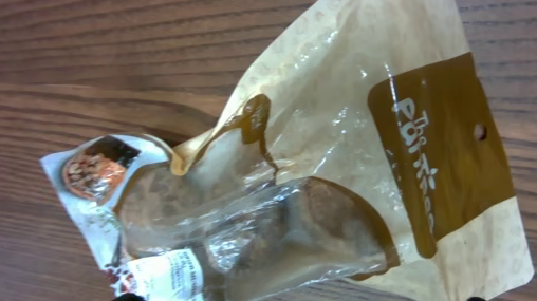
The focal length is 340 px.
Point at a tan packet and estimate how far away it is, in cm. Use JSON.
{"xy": [362, 87], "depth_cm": 12.7}
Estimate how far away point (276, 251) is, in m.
0.154
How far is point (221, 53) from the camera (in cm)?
17.1
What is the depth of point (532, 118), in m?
0.149
